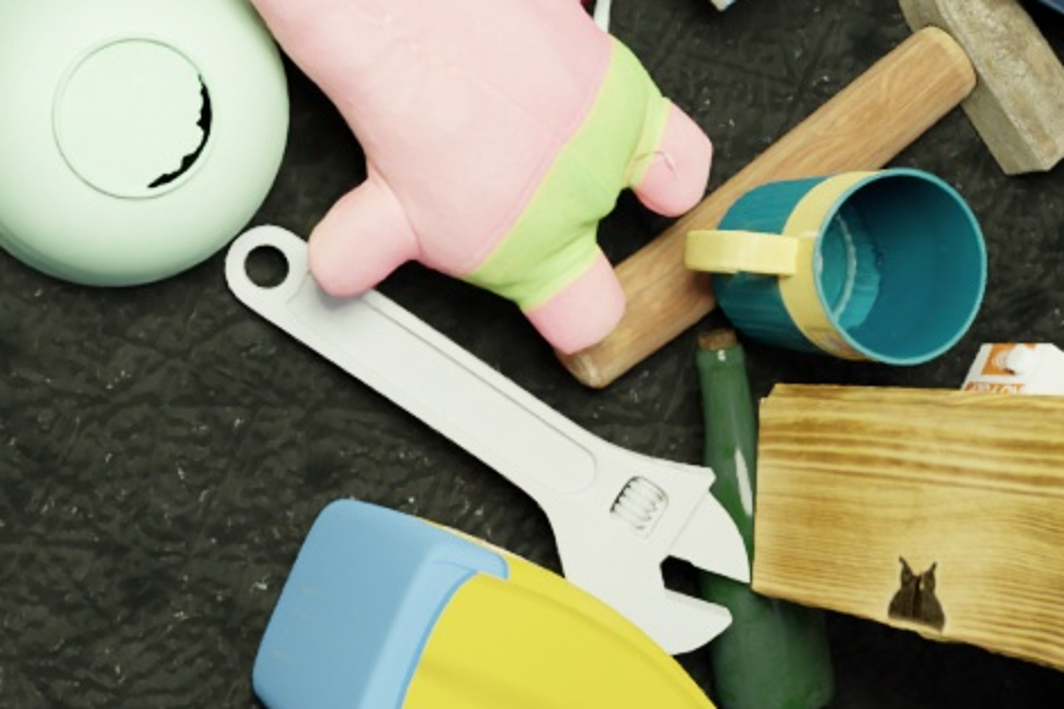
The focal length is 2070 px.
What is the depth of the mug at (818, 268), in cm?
91.2
